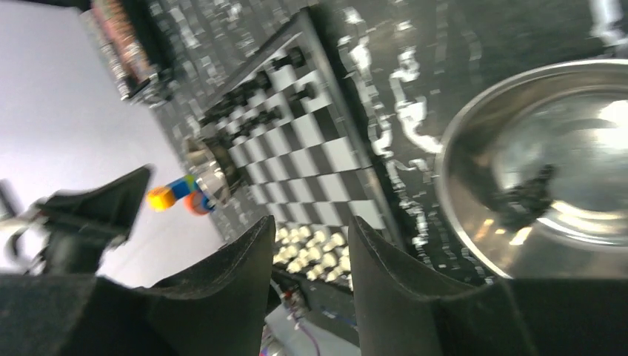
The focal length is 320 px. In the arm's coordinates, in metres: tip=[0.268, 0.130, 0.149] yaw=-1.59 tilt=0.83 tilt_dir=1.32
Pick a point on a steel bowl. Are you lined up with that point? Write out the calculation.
Steel bowl: pixel (548, 119)
Spot straight below the gripper: (456, 124)
Error right in the picture ≈ 0.049 m
Error up in the picture ≈ 0.024 m
Picture right, in the arm's axes = (cos(yaw), sin(yaw)) = (cos(-1.59), sin(-1.59)) = (-0.019, -1.000)
Picture up, in the arm's axes = (-sin(yaw), cos(yaw)) = (1.000, -0.019)
Move = error right × picture right + error up × picture up = 0.049 × (-0.019, -1.000) + 0.024 × (1.000, -0.019) = (0.023, -0.049) m
Target = tip + move = (0.268, 0.130) + (0.023, -0.049) = (0.291, 0.081) m
Distance to move = √(0.023² + (-0.049)²) = 0.054 m
Lined up (within 0.02 m)? 0.054 ≥ 0.02, so no
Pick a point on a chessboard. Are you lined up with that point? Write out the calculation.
Chessboard: pixel (278, 116)
Spot straight below the gripper: (456, 124)
Error right in the picture ≈ -0.178 m
Error up in the picture ≈ -0.055 m (measured in the arm's xy plane; from this camera angle, the point appears above the landing spot)
Picture right, in the arm's axes = (cos(yaw), sin(yaw)) = (cos(-1.59), sin(-1.59)) = (-0.019, -1.000)
Picture up, in the arm's axes = (-sin(yaw), cos(yaw)) = (1.000, -0.019)
Move = error right × picture right + error up × picture up = -0.178 × (-0.019, -1.000) + (-0.055) × (1.000, -0.019) = (-0.052, 0.179) m
Target = tip + move = (0.268, 0.130) + (-0.052, 0.179) = (0.216, 0.309) m
Distance to move = √((-0.052)² + 0.179²) = 0.186 m
Lined up (within 0.02 m)? 0.186 ≥ 0.02, so no
